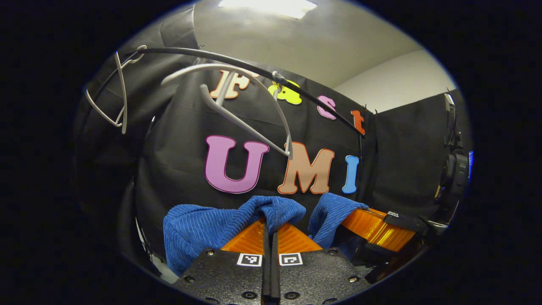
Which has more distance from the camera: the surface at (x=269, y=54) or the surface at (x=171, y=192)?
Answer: the surface at (x=269, y=54)
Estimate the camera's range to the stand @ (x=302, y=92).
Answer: 0.298 metres
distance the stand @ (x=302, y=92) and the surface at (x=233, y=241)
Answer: 0.351 metres
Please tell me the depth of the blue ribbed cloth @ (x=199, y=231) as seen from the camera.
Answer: 0.104 metres
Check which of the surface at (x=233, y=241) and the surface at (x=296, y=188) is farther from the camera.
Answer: the surface at (x=296, y=188)
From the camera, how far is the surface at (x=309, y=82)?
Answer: 0.846 metres
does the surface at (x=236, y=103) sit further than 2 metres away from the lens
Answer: no
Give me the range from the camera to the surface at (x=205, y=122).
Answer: 0.567 metres
